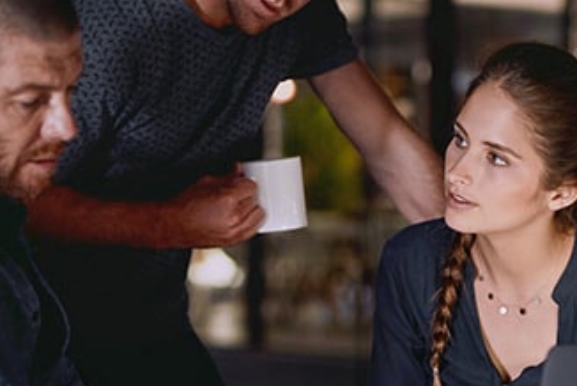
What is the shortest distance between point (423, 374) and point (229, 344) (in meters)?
5.33

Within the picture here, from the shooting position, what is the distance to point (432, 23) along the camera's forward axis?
16.4 ft

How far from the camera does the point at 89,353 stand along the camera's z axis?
8.18 ft

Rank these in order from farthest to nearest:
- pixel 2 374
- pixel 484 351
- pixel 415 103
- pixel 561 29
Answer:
pixel 561 29
pixel 415 103
pixel 484 351
pixel 2 374

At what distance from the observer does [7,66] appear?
1.78m

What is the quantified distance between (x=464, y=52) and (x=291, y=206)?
5.48m

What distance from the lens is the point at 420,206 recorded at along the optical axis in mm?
2851

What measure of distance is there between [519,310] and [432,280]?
0.55 ft

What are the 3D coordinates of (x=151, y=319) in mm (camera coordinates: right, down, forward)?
(-276, 255, 2584)

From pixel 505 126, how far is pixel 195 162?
2.00 ft

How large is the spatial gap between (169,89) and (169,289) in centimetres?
43

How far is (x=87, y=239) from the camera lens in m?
2.43

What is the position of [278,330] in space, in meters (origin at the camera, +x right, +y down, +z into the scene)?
(-0.06, 0.83, 7.69)

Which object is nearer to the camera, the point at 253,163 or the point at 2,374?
the point at 2,374

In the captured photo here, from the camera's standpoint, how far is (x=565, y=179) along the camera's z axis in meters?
2.38

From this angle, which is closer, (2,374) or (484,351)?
(2,374)

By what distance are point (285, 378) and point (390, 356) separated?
475 centimetres

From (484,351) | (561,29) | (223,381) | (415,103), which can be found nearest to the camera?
(484,351)

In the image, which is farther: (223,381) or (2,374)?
(223,381)

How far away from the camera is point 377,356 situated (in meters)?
2.29

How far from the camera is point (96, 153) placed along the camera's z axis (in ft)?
7.84

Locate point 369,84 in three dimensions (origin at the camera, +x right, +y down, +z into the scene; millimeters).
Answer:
(179, -242, 2834)

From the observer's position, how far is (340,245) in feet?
22.3
